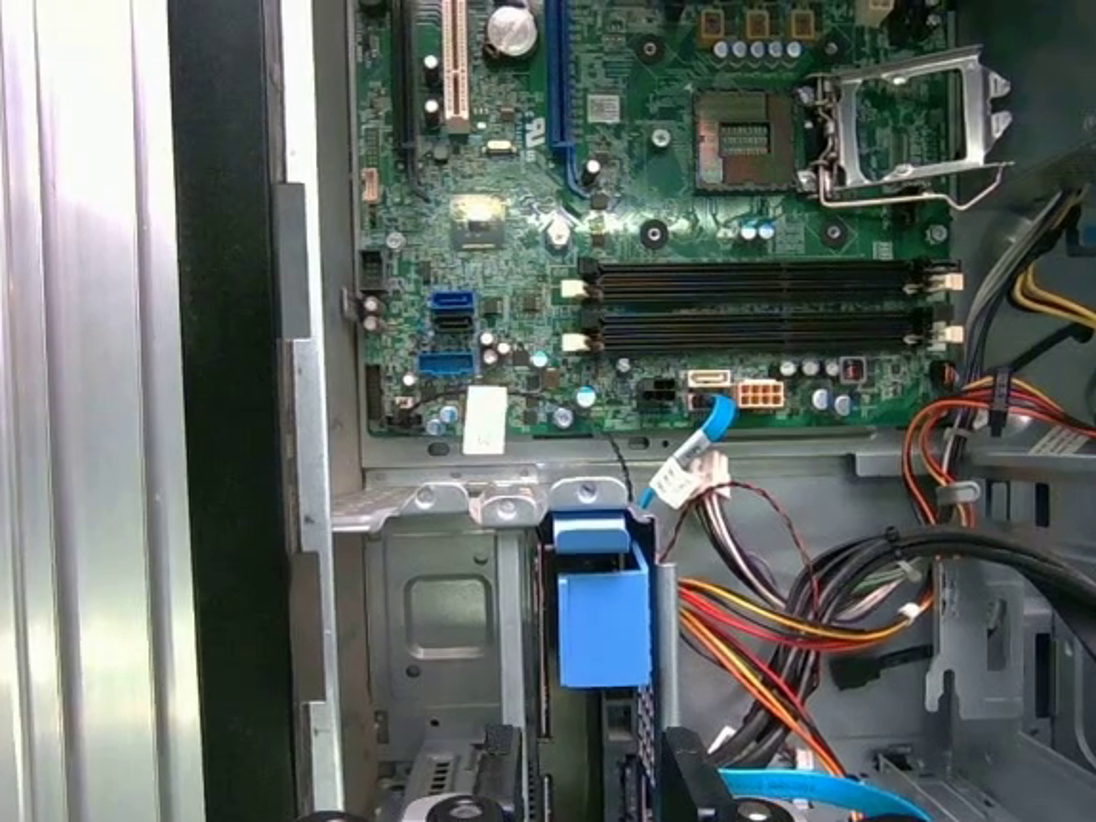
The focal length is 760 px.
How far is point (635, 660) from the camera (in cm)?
17.1
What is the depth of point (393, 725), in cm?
32.3
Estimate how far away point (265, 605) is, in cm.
15.1
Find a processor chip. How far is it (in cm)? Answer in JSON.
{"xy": [742, 128], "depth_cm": 30.5}
